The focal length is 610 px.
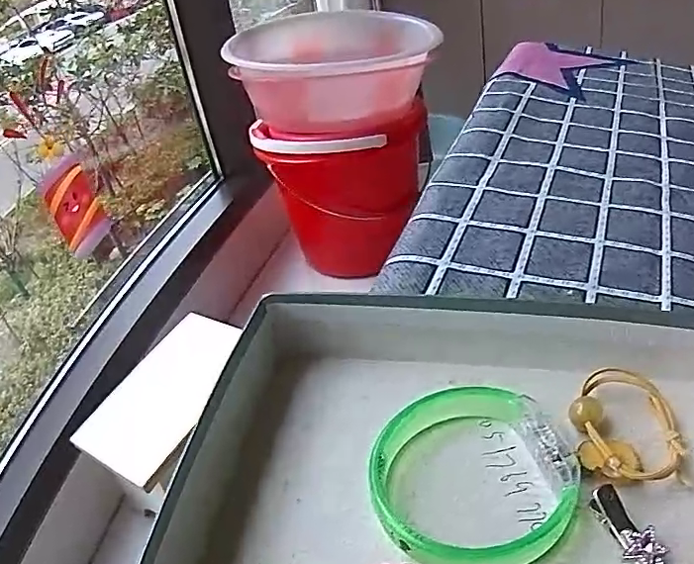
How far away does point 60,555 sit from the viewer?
0.761 metres

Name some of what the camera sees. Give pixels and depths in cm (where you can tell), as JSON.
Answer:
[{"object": "yellow cord bracelet", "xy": [653, 427]}, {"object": "bowl", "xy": [334, 90], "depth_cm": 98.9}, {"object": "green bangle", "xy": [406, 506]}, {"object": "grey tray", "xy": [495, 322], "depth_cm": 24.6}]

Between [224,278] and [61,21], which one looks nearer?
[61,21]

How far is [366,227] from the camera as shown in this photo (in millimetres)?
1164

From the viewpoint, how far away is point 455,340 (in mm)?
256

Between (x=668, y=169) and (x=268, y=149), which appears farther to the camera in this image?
(x=268, y=149)

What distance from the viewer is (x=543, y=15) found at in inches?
52.20

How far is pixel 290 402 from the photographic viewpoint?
0.260 meters

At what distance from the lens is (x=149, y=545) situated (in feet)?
0.580

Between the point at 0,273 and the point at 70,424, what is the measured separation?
24.5 centimetres

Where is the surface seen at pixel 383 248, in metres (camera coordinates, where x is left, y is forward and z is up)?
(-0.071, 1.210, 0.066)

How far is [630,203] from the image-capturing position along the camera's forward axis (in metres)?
0.353

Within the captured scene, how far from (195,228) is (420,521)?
104.1 cm

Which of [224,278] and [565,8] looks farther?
[565,8]

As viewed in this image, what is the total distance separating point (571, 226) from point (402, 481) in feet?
0.644

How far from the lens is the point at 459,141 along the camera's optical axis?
44.0cm

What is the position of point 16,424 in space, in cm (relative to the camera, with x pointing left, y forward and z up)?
(50.2, 80.6, -18.3)

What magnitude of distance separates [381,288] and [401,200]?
861mm
